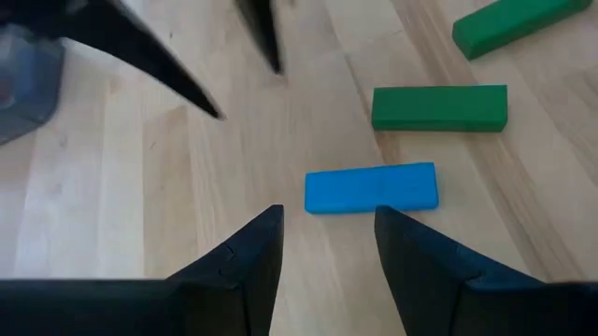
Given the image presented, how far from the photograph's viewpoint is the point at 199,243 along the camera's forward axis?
0.704ft

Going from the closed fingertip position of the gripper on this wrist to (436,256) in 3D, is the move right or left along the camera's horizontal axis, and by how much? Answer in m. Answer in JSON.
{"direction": "right", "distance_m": 0.020}

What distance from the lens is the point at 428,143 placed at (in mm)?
187

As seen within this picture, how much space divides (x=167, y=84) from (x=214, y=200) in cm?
10.9

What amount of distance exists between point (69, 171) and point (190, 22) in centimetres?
18.6

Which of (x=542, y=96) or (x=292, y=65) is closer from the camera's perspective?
(x=542, y=96)

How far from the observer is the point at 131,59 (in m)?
0.119

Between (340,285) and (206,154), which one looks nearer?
(340,285)

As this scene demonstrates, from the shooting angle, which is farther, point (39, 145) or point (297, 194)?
point (39, 145)

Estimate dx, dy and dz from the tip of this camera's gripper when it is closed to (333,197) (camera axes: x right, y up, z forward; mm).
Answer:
(9, 4, 71)

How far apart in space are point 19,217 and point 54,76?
6.30 inches

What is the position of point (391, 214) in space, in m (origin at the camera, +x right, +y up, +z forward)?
(0.029, -0.013, 0.095)

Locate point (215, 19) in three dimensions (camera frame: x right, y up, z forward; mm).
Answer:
(-84, 149, 294)

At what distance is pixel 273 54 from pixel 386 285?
0.451 ft

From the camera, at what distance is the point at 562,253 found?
0.486ft

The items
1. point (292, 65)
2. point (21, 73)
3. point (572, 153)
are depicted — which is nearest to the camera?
point (572, 153)

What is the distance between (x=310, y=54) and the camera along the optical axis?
9.47 inches

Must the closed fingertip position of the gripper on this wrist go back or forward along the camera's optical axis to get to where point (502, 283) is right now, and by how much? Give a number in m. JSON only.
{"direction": "back", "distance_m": 0.053}

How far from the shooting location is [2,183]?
312mm

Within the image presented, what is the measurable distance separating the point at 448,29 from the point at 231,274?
0.224 meters

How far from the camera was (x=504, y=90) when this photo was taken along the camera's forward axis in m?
0.169

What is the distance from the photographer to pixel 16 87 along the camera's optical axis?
0.293 meters

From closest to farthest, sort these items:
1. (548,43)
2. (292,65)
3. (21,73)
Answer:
(548,43), (292,65), (21,73)

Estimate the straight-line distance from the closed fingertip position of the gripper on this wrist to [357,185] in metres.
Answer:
0.073

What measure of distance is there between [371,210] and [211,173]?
12.5 centimetres

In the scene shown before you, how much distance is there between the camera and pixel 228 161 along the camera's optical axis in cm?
23.1

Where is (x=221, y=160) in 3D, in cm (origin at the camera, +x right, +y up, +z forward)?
(-6.1, 0.9, 23.3)
